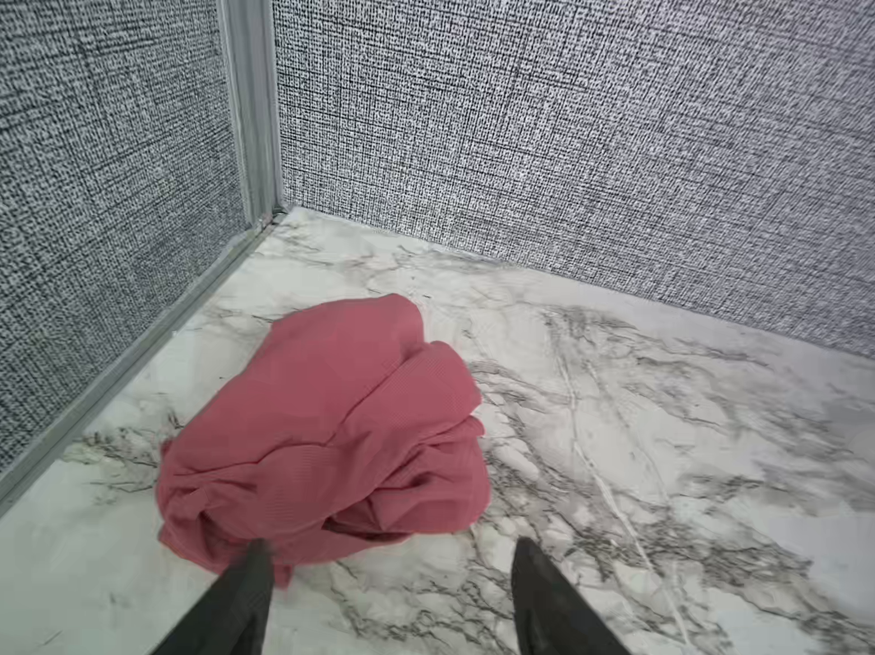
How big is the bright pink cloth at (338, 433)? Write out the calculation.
Physical span ≈ 19.8 cm
Opposite edges: (156, 491), (477, 389)
Span in the image = √((477 − 156)² + (491 − 389)²) = 337 px
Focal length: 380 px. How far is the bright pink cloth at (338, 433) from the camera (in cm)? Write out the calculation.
Depth = focal length × physical span / span in the image = 380 × 19.8 / 337 = 22.3 cm
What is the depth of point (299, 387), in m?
0.238
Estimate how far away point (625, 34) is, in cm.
35.7
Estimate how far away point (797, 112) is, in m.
0.363
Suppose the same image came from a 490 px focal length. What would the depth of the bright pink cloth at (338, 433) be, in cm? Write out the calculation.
Depth = focal length × physical span / span in the image = 490 × 19.8 / 337 = 28.8 cm
